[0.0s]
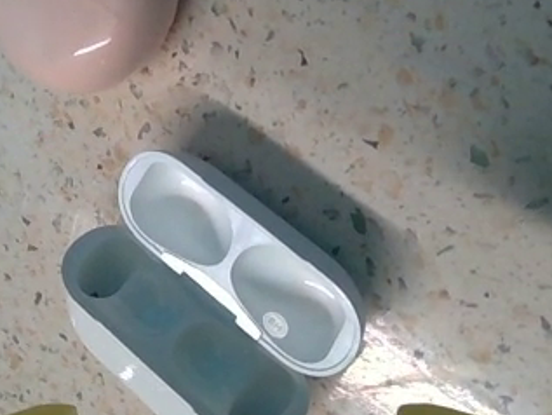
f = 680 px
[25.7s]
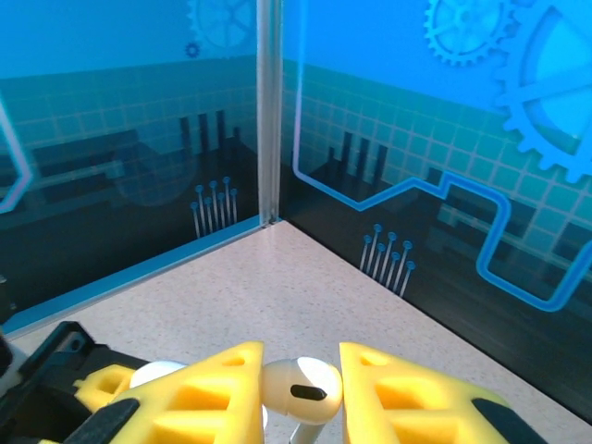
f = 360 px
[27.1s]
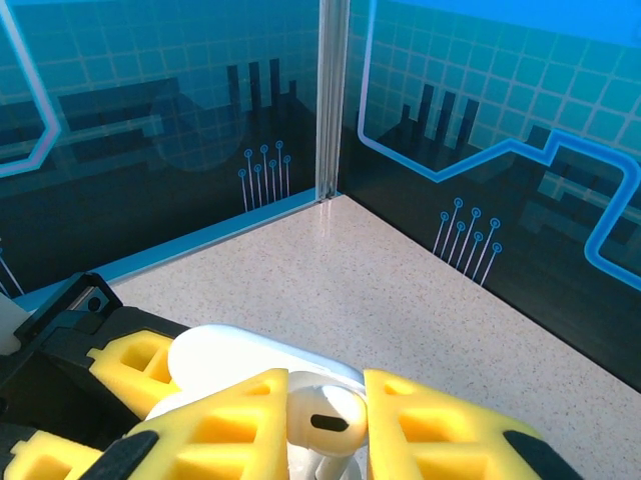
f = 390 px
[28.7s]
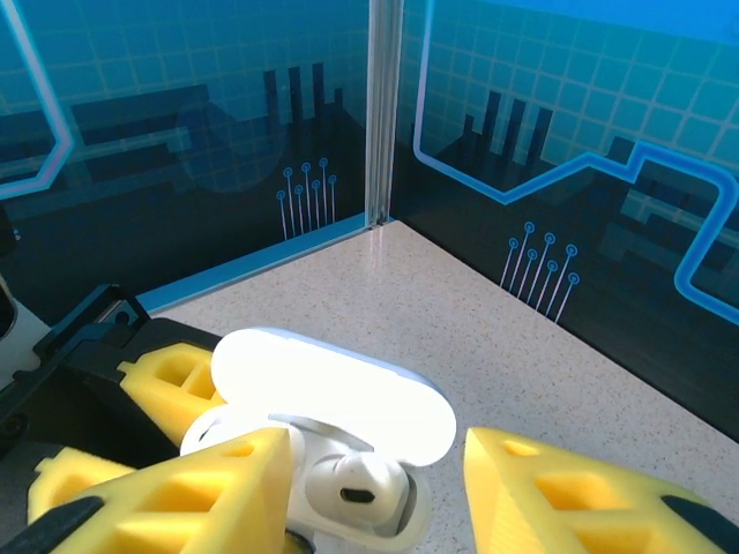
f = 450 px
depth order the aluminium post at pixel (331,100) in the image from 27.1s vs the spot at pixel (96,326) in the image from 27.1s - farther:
the aluminium post at pixel (331,100) in the image from 27.1s
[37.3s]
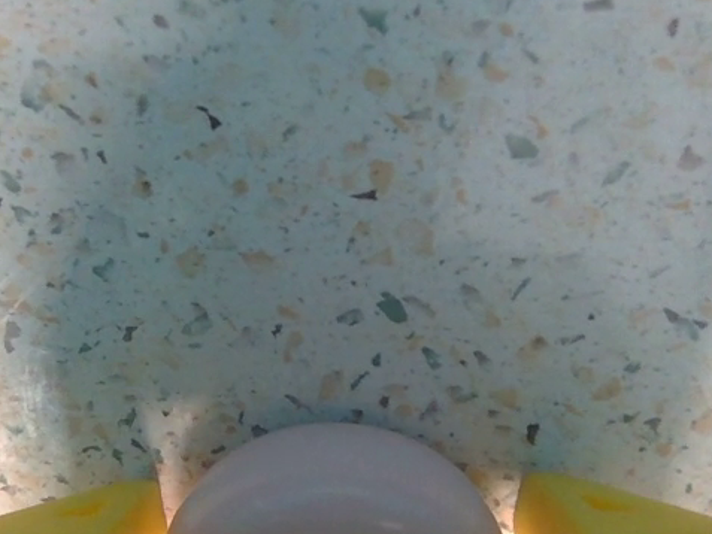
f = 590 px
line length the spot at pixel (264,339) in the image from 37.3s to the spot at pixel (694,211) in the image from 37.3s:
59 mm
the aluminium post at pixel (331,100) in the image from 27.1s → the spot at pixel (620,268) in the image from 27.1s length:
592 mm
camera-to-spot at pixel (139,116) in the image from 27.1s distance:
631 mm
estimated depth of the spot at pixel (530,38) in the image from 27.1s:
506 mm
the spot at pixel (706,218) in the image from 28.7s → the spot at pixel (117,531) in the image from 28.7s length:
607 mm
